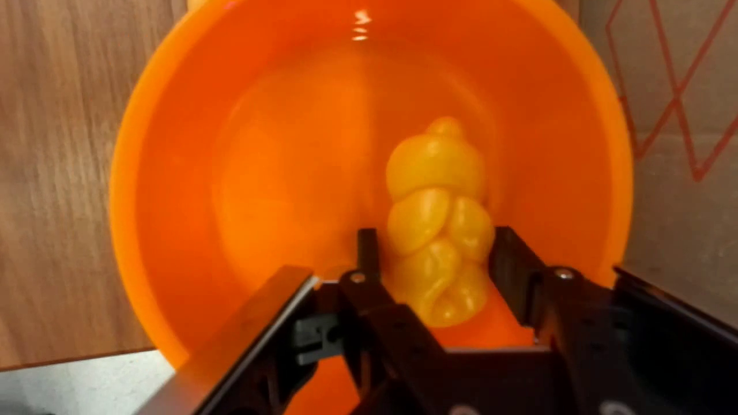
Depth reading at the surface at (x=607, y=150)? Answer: About 145 mm from the camera.
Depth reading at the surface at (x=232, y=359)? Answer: About 90 mm from the camera.
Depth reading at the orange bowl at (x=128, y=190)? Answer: About 134 mm from the camera.
